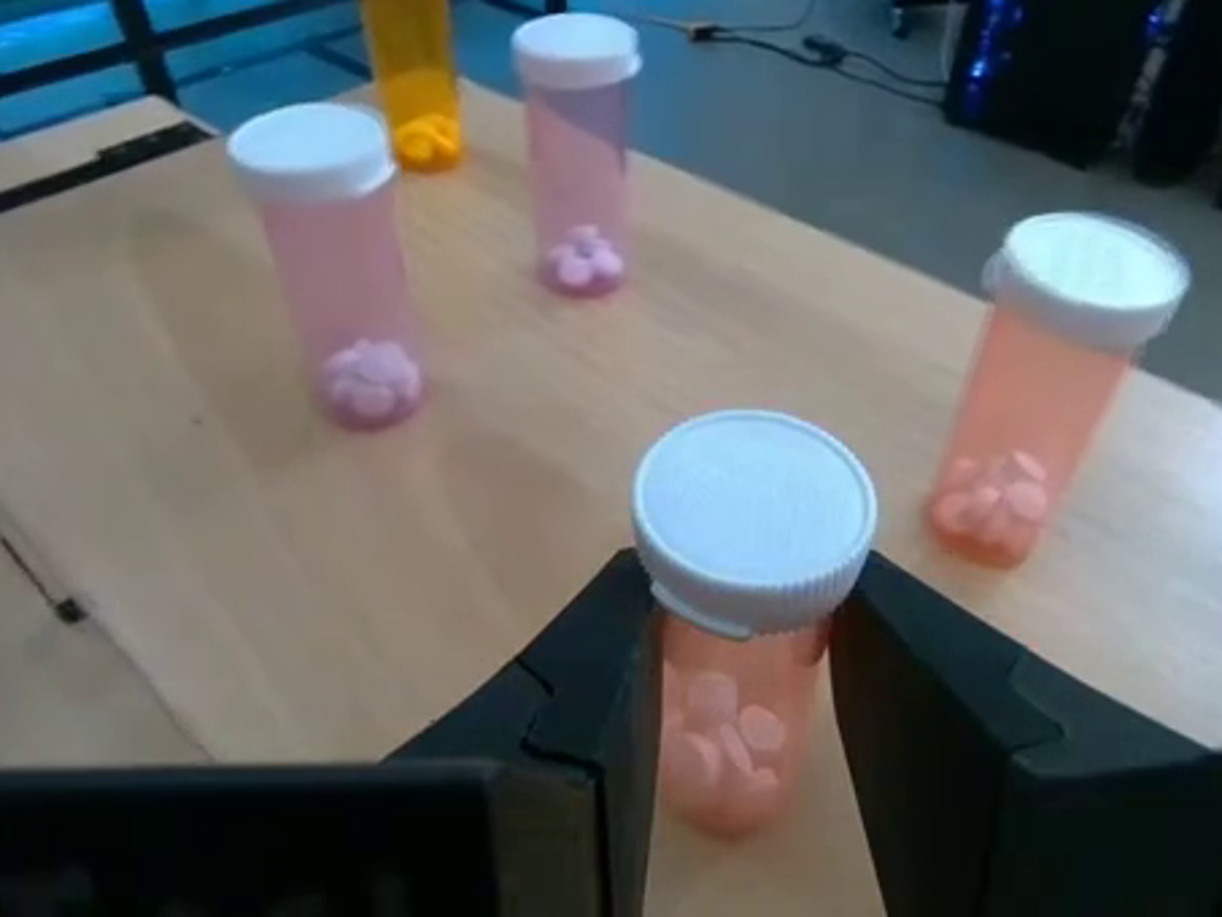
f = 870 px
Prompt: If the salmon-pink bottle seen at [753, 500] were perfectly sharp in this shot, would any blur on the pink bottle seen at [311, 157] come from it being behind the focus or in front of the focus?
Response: behind the focus

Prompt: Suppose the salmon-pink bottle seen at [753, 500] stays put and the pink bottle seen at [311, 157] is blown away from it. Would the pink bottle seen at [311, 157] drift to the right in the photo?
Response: no

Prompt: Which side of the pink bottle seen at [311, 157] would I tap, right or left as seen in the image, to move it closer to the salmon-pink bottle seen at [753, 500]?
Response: left

